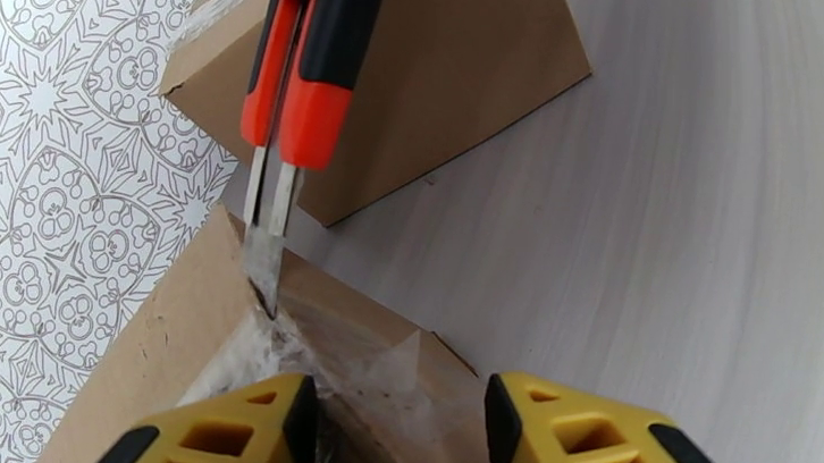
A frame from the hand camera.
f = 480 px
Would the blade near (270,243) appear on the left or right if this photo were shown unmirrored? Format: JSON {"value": "left"}
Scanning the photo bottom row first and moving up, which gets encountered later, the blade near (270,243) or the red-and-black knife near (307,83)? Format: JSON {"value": "the red-and-black knife"}
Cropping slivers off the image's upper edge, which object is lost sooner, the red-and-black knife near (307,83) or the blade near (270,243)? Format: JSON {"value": "the red-and-black knife"}
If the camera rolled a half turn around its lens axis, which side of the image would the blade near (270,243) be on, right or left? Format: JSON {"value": "right"}
